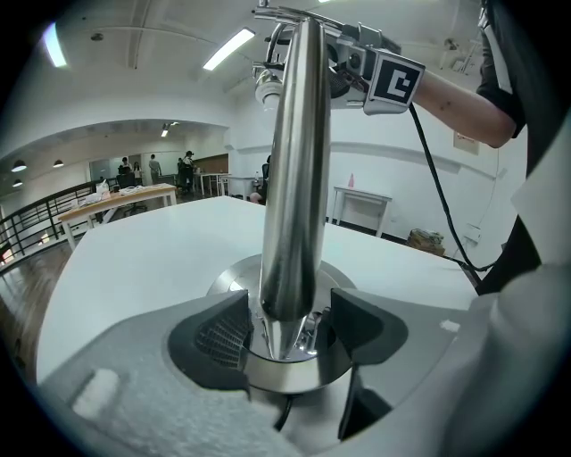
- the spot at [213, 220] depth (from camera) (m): 0.35
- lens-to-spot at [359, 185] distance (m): 2.07
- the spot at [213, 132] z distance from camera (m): 3.91
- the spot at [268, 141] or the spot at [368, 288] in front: spot at [368, 288]
